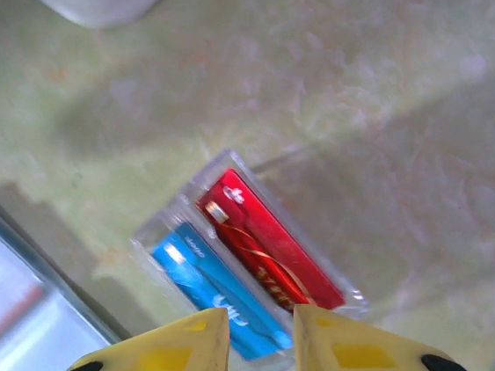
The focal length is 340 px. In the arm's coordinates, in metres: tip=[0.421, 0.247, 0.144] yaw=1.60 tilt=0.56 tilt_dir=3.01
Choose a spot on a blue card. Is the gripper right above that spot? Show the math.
Blue card: pixel (213, 289)
Going straight down, the gripper lands at: (245, 281)
Gap right in the image ≈ -0.016 m
Gap up in the image ≈ -0.007 m
Image right, in the arm's axes = (cos(yaw), sin(yaw)) = (cos(1.60), sin(1.60)) = (-0.029, 1.000)
Image up, in the arm's axes = (-sin(yaw), cos(yaw)) = (-1.000, -0.029)
Move = gap right * image right + gap up * image up = -0.016 * (-0.029, 1.000) + (-0.007) * (-1.000, -0.029) = (0.007, -0.016) m
Target = tip + move = (0.421, 0.247) + (0.007, -0.016) = (0.428, 0.231) m
Length of the move = sqrt(0.007^2 + (-0.016)^2) = 0.017 m
Lined up (within 0.02 m)? 0.017 < 0.02, so yes
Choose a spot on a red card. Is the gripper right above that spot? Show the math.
Red card: pixel (270, 241)
Going straight down, the gripper lands at: (245, 281)
Gap right in the image ≈ 0.013 m
Gap up in the image ≈ 0.020 m
Image right, in the arm's axes = (cos(yaw), sin(yaw)) = (cos(1.60), sin(1.60)) = (-0.029, 1.000)
Image up, in the arm's axes = (-sin(yaw), cos(yaw)) = (-1.000, -0.029)
Move = gap right * image right + gap up * image up = 0.013 * (-0.029, 1.000) + 0.020 * (-1.000, -0.029) = (-0.020, 0.012) m
Target = tip + move = (0.421, 0.247) + (-0.020, 0.012) = (0.401, 0.259) m
Length of the move = sqrt((-0.020)^2 + 0.012^2) = 0.023 m
Lined up (within 0.02 m)? 0.023 >= 0.02, so no
